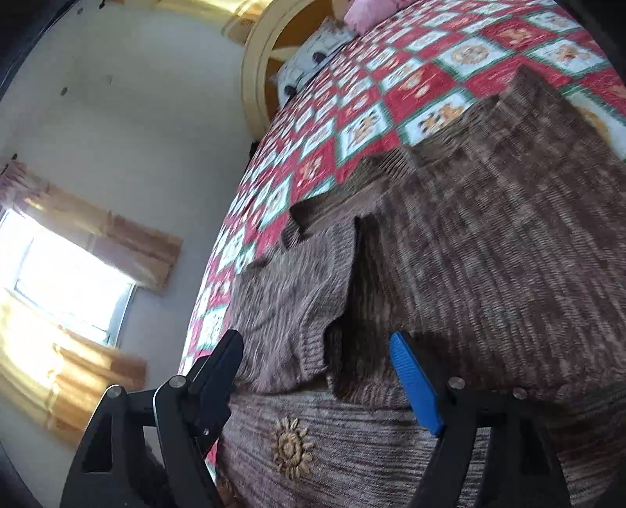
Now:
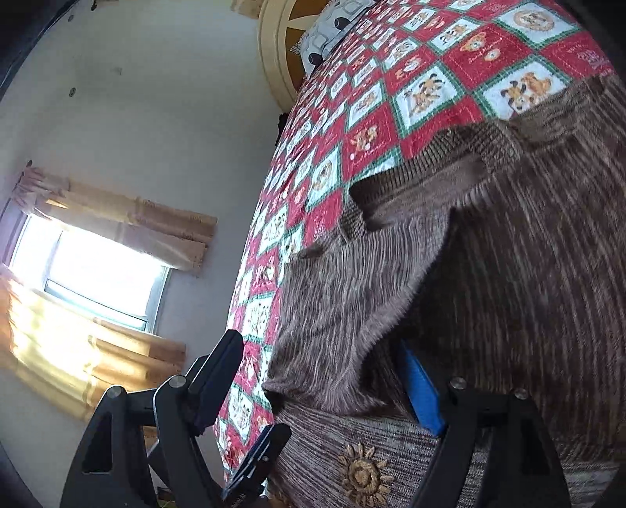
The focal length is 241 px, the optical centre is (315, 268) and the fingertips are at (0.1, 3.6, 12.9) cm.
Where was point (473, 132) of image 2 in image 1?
[383, 158]
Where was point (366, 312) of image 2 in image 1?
[292, 305]
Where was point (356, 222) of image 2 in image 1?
[293, 236]
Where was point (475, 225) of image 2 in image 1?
[373, 229]
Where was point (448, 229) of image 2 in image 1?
[355, 234]
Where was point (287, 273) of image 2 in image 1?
[238, 282]
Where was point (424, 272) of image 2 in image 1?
[335, 268]
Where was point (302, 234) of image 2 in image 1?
[254, 251]
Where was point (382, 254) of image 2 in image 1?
[306, 257]
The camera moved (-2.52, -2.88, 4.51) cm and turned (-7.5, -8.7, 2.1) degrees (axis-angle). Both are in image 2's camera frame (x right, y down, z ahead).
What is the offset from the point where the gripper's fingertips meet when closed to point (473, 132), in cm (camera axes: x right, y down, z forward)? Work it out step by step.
In image 1: (383, 158)
Lens distortion: too large to triangulate
Estimated depth ≈ 11.8 cm
Right of the camera ≈ 10.8 cm
Down from the camera ≈ -9.3 cm
Offset = (right, down, depth) - fingertips = (10.8, -9.3, 11.8) - (0.1, 3.6, 12.9) = (10.7, -12.9, -1.1) cm
Would the fingertips close on that exact spot? no
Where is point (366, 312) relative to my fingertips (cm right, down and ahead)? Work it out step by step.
In image 1: (292, 305)
Lens distortion: small
With the camera's turn undone = (292, 305) rotated by (7.5, 8.7, -2.1) degrees = (330, 273)
Parallax in y = 273 - 312 = -39 px
Pixels from centre = 273 - 268 = 5 px
Depth = (focal length · move down - pixels from centre · move ahead) / parallax = (241 · (-2.88) - 5 · 4.51) / (-39) = (-694.08 - 22.55) / (-39) = -716.63 / (-39) = 18.4 cm
Right of the camera = (x - centre x) · depth / focal length = (366 - 315) · 18.4 / 241 = 3.9 cm
Down from the camera = (y - centre y) · depth / focal length = (312 - 268) · 18.4 / 241 = 3.4 cm
Offset = (right, down, depth) - fingertips = (3.9, 3.4, 18.4) - (0.1, 3.6, 12.9) = (3.8, -0.2, 5.5) cm
Would the fingertips close on that exact spot? no
